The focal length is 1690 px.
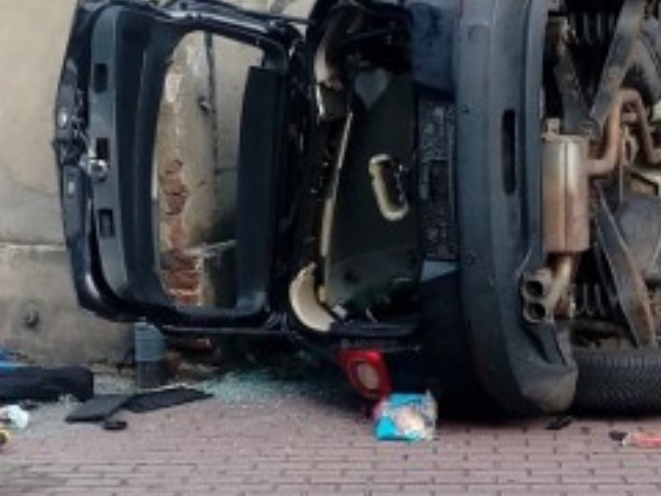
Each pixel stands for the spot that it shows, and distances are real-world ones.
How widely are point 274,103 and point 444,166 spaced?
1131mm

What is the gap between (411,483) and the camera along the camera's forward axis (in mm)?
6036

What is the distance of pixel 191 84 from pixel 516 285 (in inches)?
85.3

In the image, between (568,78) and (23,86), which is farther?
(23,86)

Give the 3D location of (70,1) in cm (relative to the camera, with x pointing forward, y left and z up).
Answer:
(777, 121, 114)

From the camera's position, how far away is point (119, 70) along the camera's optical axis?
704 cm

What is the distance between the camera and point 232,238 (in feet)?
26.1

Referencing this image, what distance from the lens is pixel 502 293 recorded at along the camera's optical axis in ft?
20.3

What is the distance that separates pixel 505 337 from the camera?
246 inches

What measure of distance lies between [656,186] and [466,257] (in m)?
1.47

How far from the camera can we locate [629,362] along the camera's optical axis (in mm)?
6706

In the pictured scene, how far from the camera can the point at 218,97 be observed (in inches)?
310

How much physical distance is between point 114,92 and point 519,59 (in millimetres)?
1793

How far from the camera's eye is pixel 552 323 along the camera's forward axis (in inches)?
252

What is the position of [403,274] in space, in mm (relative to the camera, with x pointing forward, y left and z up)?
(6981, -297, -106)

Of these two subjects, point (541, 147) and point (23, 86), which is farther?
point (23, 86)

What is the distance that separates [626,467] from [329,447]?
1.13 metres

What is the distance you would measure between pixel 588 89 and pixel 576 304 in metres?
0.86

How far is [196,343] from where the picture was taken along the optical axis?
7741 mm

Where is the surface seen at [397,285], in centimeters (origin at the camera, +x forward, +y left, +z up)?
(697, -27, -15)
